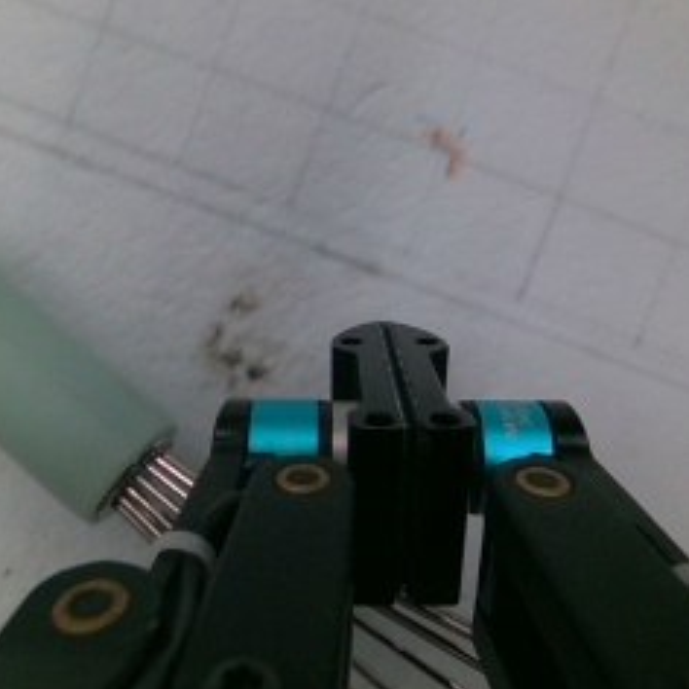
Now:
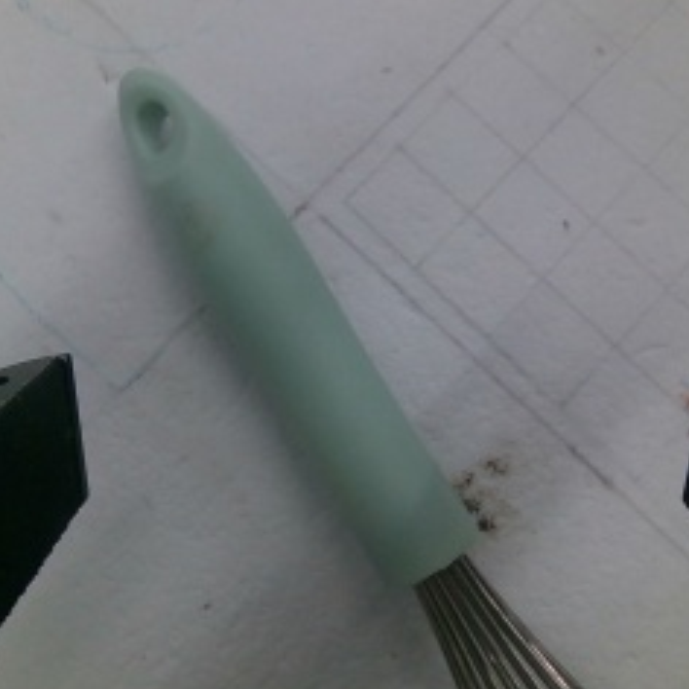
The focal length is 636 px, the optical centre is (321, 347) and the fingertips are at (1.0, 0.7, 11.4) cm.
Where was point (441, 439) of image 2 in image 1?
[172, 300]
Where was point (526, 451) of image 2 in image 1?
[270, 272]
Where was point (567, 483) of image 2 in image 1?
[329, 289]
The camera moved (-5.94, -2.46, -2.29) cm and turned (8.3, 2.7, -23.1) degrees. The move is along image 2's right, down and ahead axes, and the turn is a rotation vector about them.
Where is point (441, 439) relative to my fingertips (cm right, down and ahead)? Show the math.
Same point in image 1: (172, 300)
Lens distortion: small
Corrected for the turn = (172, 300) rotated by (-8.3, -2.7, 23.1) degrees = (154, 329)
Disparity in x = 154 - 441 = -287 px
Pixels from centre = 154 - 321 = -167 px
Depth = (focal length · move right - pixels from centre · move ahead) / disparity = (636 · (-5.94) - (-167) · (-2.29)) / (-287) = (-3777.84 - 382.43) / (-287) = -4160.27 / (-287) = 14.5 cm
Right of the camera = (x - centre x) · depth / focal length = (441 - 321) · 14.5 / 636 = 2.7 cm
Down from the camera = (y - centre y) · depth / focal length = (439 - 347) · 14.5 / 636 = 2.1 cm
Offset = (right, down, depth) - fingertips = (2.7, 2.1, 14.5) - (1.0, 0.7, 11.4) = (1.7, 1.4, 3.1) cm
Between the fingers? no
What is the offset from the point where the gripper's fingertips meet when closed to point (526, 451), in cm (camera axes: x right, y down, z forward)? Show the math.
Same point in image 1: (270, 272)
Lens distortion: small
Corrected for the turn = (270, 272) rotated by (-8.3, -2.7, 23.1) degrees = (256, 342)
Disparity in x = 256 - 526 = -270 px
Pixels from centre = 256 - 321 = -65 px
Depth = (focal length · move right - pixels from centre · move ahead) / disparity = (636 · (-5.94) - (-65) · (-2.29)) / (-270) = (-3777.84 - 148.85) / (-270) = -3926.69 / (-270) = 14.5 cm
Right of the camera = (x - centre x) · depth / focal length = (526 - 321) · 14.5 / 636 = 4.7 cm
Down from the camera = (y - centre y) · depth / focal length = (451 - 347) · 14.5 / 636 = 2.4 cm
Offset = (right, down, depth) - fingertips = (4.7, 2.4, 14.5) - (1.0, 0.7, 11.4) = (3.7, 1.7, 3.1) cm
Between the fingers? no
